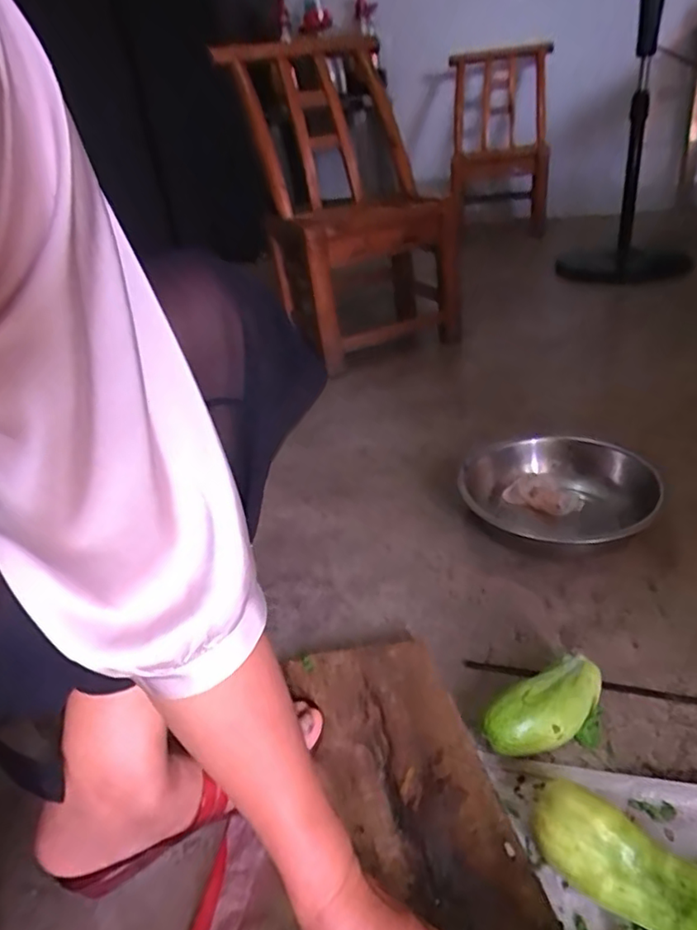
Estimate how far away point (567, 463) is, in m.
0.79
